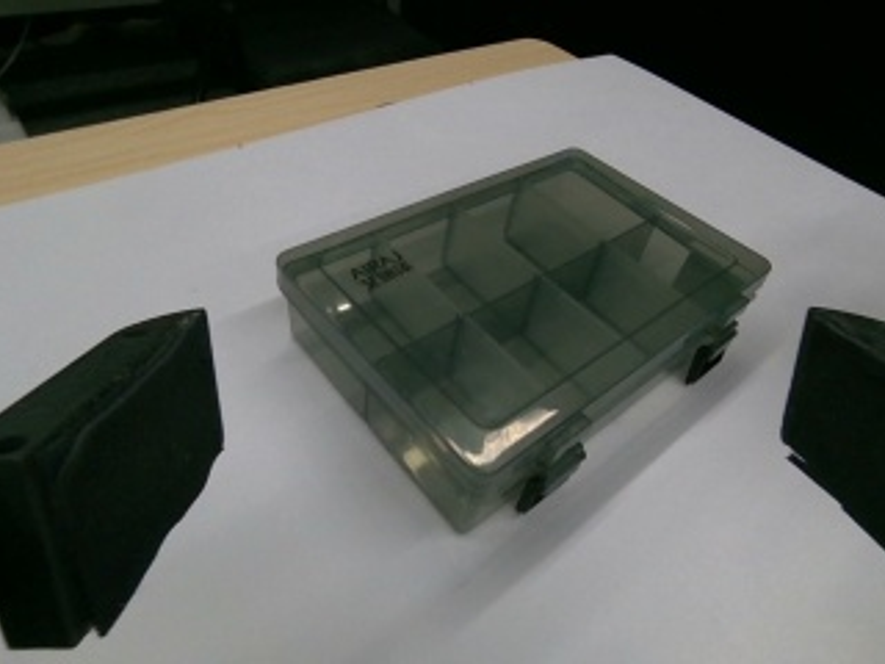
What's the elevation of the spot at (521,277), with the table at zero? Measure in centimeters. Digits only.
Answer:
3.7
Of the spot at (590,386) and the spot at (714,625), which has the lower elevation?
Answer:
spot at (714,625)
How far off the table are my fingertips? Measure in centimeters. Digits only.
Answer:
13.8
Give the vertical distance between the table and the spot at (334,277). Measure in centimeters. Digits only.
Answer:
4.4
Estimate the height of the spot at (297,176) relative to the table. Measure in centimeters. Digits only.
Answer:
0.0
